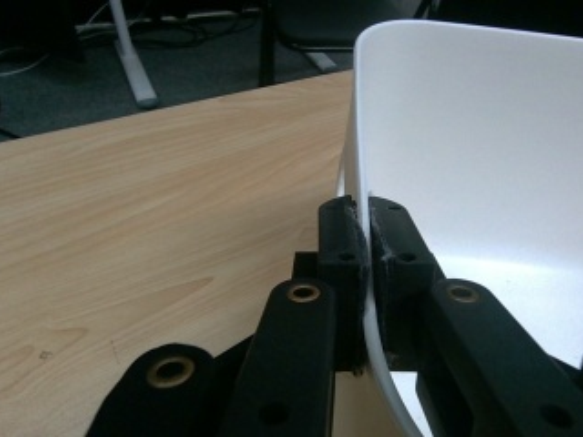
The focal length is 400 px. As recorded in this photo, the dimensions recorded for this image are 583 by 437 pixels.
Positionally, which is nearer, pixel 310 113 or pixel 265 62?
pixel 310 113

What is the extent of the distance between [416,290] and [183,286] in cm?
19.5

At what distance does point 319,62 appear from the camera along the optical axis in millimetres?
1665

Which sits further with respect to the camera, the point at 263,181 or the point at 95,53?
the point at 95,53

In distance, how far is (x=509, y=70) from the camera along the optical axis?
18.7cm

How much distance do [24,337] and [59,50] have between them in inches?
58.14

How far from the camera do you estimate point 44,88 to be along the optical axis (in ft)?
4.895

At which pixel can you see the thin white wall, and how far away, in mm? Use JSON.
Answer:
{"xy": [529, 164], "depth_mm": 215}

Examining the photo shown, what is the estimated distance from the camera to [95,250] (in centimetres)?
26.4

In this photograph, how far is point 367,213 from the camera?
9.7 cm

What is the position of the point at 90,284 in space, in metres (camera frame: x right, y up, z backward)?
(-0.120, -0.040, -0.246)

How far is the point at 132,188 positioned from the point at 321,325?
0.272m

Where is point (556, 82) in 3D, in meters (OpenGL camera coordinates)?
(0.134, 0.069, -0.189)

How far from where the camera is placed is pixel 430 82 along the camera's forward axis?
0.192 meters

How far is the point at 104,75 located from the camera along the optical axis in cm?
156.9

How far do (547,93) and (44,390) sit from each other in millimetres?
294

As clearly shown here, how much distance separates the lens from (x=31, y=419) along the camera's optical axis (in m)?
0.195
